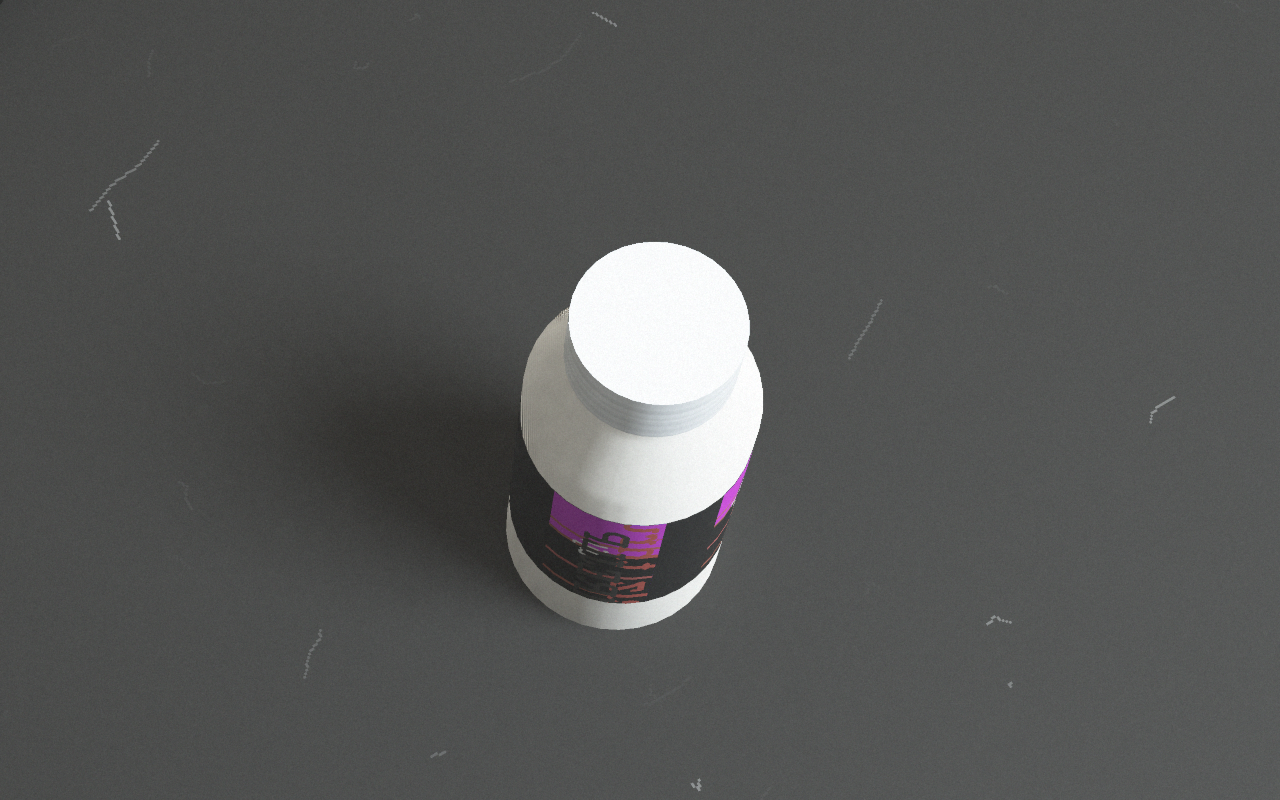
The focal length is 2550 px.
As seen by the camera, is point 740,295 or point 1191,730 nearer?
point 740,295

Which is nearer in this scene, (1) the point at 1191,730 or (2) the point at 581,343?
(2) the point at 581,343

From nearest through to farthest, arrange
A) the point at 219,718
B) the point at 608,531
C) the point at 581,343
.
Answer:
the point at 581,343, the point at 608,531, the point at 219,718

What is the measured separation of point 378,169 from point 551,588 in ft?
0.338

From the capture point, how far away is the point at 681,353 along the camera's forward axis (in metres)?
0.419

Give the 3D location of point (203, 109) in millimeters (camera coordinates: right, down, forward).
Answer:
(-91, -61, 535)

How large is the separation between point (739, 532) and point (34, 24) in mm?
185

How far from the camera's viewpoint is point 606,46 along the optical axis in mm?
551

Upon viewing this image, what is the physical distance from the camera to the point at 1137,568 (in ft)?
1.677

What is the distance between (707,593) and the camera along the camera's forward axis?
50.0 centimetres

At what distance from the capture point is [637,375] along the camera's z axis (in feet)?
1.367

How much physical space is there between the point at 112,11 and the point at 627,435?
0.182 m

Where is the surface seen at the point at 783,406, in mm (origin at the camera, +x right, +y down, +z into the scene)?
(29, 1, 519)

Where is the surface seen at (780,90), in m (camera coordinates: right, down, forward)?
(0.030, -0.067, 0.550)

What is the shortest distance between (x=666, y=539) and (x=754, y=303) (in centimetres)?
8.8

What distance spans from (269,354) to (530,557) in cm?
7.3

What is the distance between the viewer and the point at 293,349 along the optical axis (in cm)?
51.4

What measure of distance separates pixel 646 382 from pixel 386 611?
0.101 meters

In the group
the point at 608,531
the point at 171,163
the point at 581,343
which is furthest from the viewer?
the point at 171,163

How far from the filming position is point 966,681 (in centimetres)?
49.8

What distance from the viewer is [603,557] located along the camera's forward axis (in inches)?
18.17

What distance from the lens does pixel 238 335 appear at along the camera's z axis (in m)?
0.514

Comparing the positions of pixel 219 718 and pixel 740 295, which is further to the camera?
pixel 219 718
